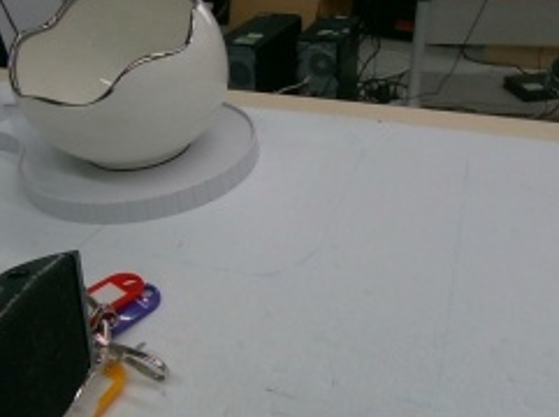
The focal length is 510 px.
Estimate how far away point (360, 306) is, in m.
0.24
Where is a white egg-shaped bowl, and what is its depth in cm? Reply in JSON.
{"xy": [124, 28], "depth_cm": 35.1}
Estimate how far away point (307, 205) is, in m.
0.31
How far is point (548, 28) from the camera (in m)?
1.59
